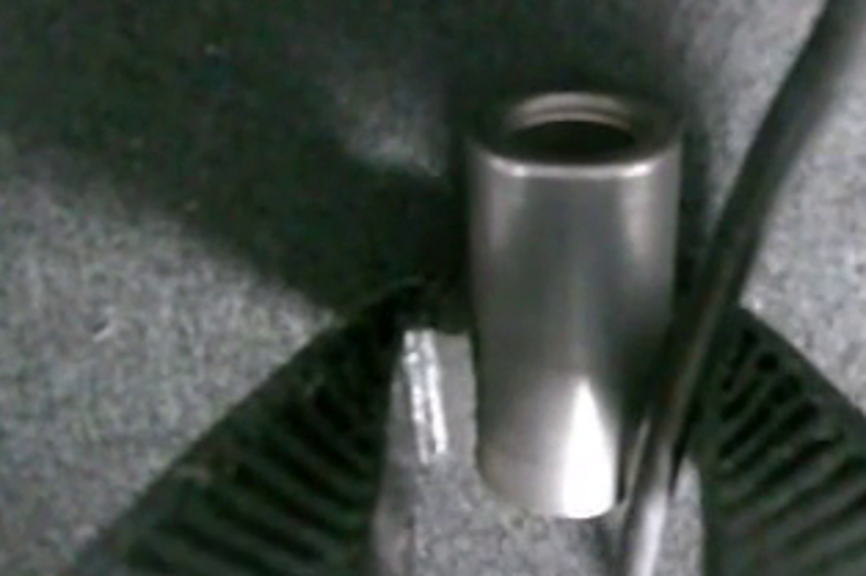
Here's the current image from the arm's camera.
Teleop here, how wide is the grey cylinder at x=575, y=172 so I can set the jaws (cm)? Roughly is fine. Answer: Measured across, the grey cylinder at x=575, y=172 comes to 2cm.
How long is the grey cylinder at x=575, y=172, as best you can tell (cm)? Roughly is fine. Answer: Lengthwise, the grey cylinder at x=575, y=172 comes in at around 4cm.
